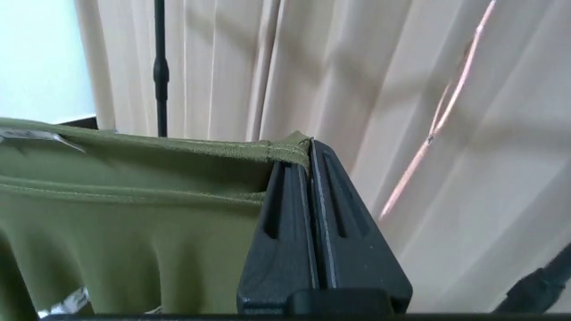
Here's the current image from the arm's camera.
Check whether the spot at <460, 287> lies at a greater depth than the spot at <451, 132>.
yes

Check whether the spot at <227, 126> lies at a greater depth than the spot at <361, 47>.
yes

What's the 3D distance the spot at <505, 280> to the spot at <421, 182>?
24.1 centimetres

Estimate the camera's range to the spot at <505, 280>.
55.2 centimetres

